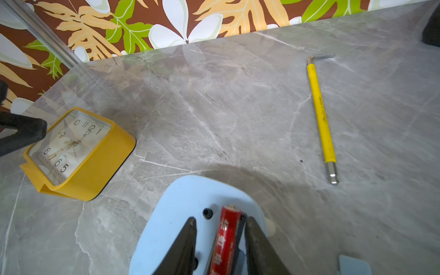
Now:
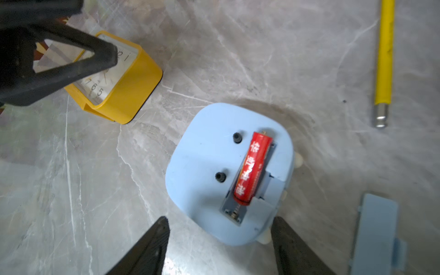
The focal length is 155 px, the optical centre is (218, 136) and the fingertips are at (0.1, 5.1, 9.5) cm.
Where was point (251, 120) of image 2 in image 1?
[220, 191]
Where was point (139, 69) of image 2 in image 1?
[110, 142]
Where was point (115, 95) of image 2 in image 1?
[80, 172]
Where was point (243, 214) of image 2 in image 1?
out of view
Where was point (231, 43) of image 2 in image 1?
[200, 113]
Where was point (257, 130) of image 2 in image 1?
[226, 204]
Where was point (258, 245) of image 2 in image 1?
out of view
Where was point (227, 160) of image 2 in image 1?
[198, 241]
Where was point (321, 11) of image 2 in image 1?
[269, 87]
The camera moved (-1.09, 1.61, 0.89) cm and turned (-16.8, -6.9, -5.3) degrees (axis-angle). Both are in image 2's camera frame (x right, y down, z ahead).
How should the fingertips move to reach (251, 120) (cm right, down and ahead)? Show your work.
Match in image 1: (220, 191)
Lens distortion: small, but non-square pixels can throw off triangulation
Depth ≈ 12.0 cm
Right of the camera = (x - centre x) × depth / focal length = (251 - 218) × 12.0 / 155 = 2.6 cm
Down from the camera = (y - centre y) × depth / focal length = (120 - 136) × 12.0 / 155 = -1.2 cm
Offset = (right, down, depth) - fingertips = (2.6, -1.2, 12.0) - (0.1, 5.1, 9.5) = (2.5, -6.3, 2.5) cm
Would closing now pinch that exact spot? no
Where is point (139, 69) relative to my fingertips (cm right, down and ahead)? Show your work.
Match in image 1: (110, 142)
Lens distortion: small, but non-square pixels can throw off triangulation
Depth ≈ 20.0 cm
Right of the camera ≈ -10.3 cm
Down from the camera ≈ -8.2 cm
Offset = (right, down, depth) - fingertips = (-10.3, -8.2, 20.0) - (0.1, 5.1, 9.5) = (-10.4, -13.3, 10.5) cm
Would closing now pinch that exact spot? no
